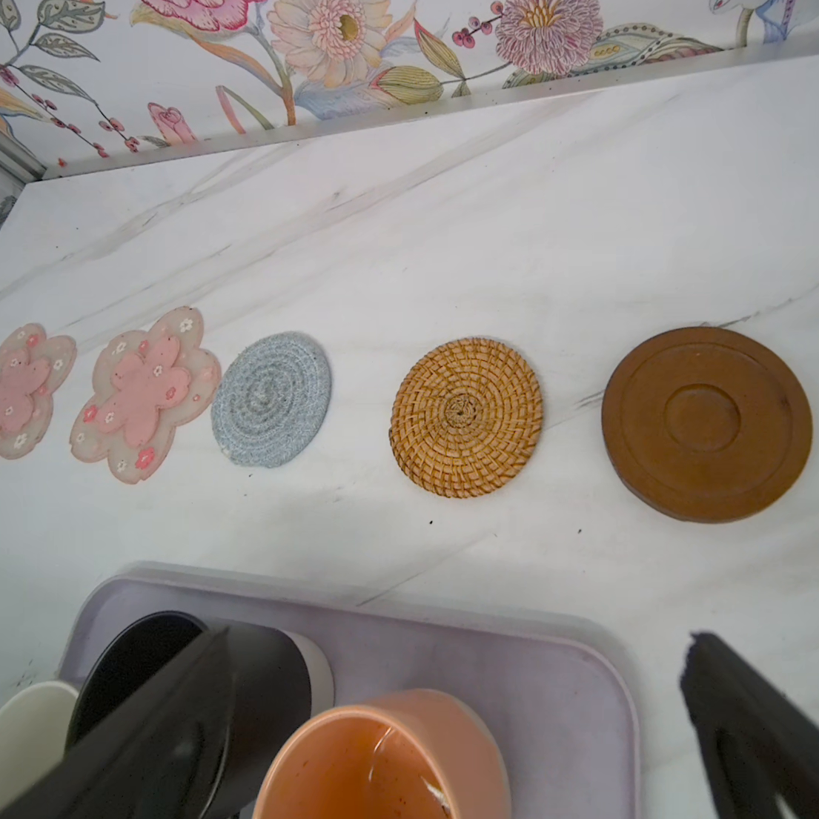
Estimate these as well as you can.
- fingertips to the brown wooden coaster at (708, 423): 0.240m.
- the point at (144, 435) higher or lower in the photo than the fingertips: Higher.
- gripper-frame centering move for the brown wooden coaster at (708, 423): Right: 0.142m; down: 0.057m.
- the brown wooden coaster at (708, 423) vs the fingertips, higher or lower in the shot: Higher.
